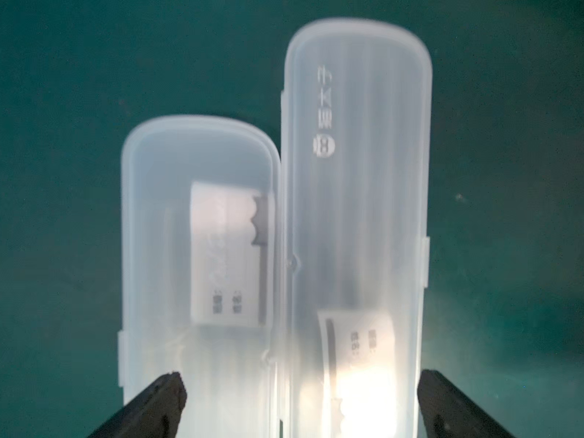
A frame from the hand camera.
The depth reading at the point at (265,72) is 5.2 inches.
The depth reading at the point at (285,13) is 5.2 inches.
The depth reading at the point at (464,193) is 5.4 inches.
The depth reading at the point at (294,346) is 5.0 inches.
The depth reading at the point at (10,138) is 5.1 inches.
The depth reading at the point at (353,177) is 5.1 inches.
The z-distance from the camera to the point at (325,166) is 5.1 inches.
